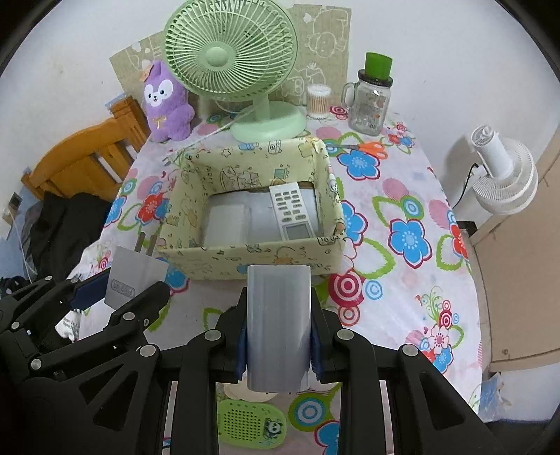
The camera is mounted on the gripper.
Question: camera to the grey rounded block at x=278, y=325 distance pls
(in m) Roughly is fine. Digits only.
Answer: 0.08

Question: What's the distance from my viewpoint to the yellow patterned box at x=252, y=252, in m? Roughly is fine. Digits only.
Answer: 0.20

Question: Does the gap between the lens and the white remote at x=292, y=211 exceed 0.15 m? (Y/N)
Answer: Y.

